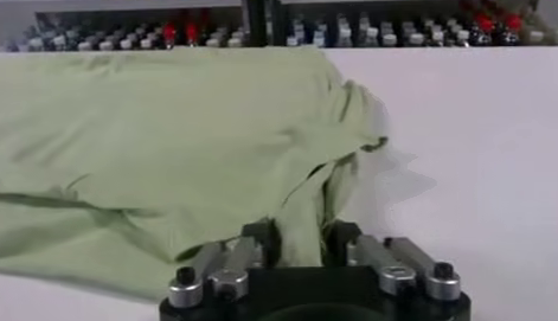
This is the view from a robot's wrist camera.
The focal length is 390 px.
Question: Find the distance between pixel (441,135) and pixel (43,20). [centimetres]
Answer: 173.6

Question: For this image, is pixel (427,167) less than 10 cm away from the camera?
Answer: No.

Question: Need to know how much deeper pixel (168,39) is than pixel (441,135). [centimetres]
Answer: 97.2

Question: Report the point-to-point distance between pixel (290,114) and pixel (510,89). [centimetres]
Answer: 21.9

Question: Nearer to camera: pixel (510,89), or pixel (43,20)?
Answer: pixel (510,89)

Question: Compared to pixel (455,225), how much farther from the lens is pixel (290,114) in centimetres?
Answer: 11.9

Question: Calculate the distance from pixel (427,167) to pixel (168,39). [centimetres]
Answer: 118.2

